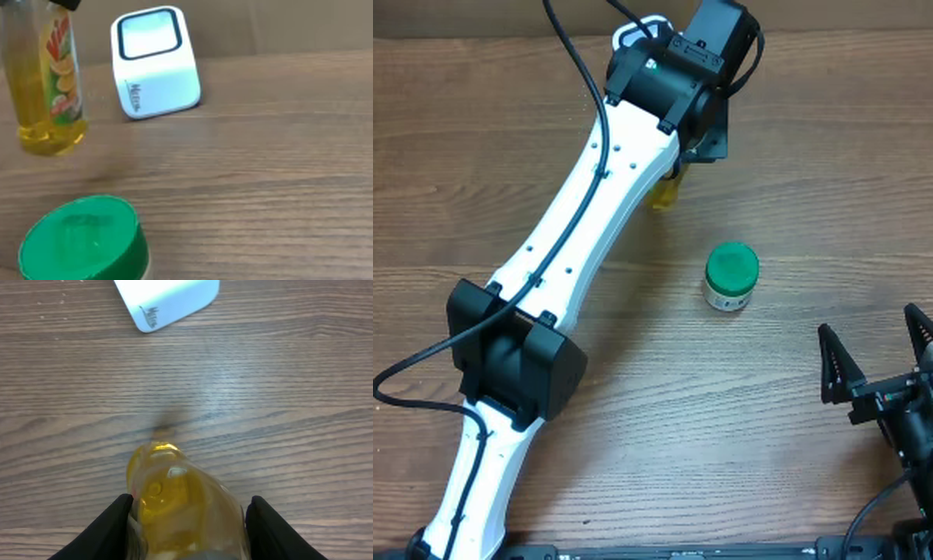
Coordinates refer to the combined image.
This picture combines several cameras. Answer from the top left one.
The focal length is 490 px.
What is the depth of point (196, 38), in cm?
67.2
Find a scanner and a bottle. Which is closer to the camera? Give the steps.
Scanner: pixel (151, 59), depth ~ 53.5 cm
Bottle: pixel (42, 78), depth ~ 34.4 cm
Comparison: 34.4 < 53.5
Closer: bottle
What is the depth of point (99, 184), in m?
0.448
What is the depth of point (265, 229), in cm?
35.9
